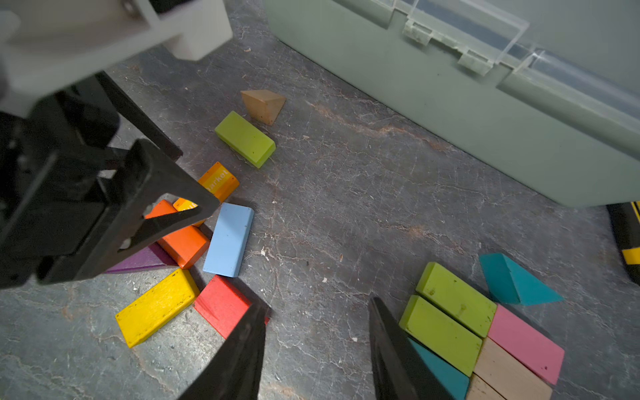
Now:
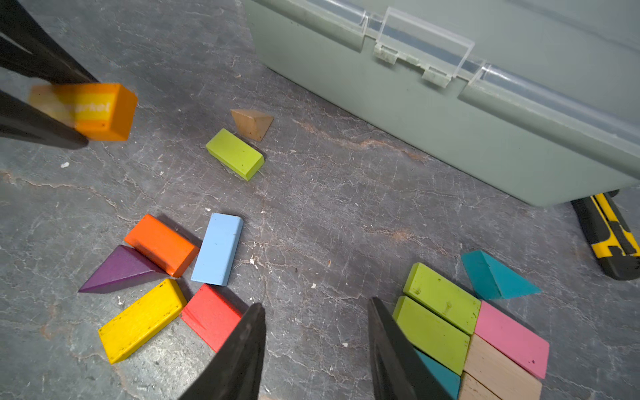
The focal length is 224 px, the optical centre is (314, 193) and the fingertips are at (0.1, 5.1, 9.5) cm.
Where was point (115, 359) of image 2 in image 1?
[133, 343]
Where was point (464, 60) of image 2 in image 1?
[512, 44]
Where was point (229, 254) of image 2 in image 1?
[239, 246]
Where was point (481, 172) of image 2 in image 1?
[510, 168]
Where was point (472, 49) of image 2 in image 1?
[525, 32]
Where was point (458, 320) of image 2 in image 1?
[471, 323]
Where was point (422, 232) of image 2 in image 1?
[440, 229]
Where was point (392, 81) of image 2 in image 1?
[421, 63]
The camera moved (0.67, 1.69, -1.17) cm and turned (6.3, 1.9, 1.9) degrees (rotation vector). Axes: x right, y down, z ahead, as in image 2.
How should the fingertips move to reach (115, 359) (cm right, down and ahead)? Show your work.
In image 1: (133, 343)
Lens distortion: small
Without the rotation = (133, 343) rotated by (-6.3, -1.9, -1.9) degrees = (109, 394)
Parallax in y = 394 - 359 = 35 px
Pixels from centre = 394 - 193 = 201 px
Depth = (focal length × move down - pixels from centre × move ahead) / parallax = (224 × 1.69 - 201 × (-1.17)) / 35 = (378.56 - (-235.17)) / 35 = 613.73 / 35 = 17.5 cm
Right of the camera ≈ -15.6 cm
Down from the camera ≈ 12.1 cm
From the fingertips = (right, down, depth) - fingertips = (-15.6, 12.1, 17.5) - (0.1, 5.1, 9.5) = (-15.7, 7.0, 8.0) cm
Would closing now pinch that exact spot? no
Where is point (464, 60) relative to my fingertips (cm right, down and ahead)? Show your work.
In image 1: (512, 44)
Lens distortion: small, but non-square pixels can throw off triangulation
Depth ≈ 17.3 cm
Right of the camera ≈ 11.6 cm
Down from the camera ≈ -9.6 cm
From the fingertips = (right, down, depth) - fingertips = (11.6, -9.6, 17.3) - (0.1, 5.1, 9.5) = (11.5, -14.7, 7.8) cm
Would closing now pinch that exact spot? no
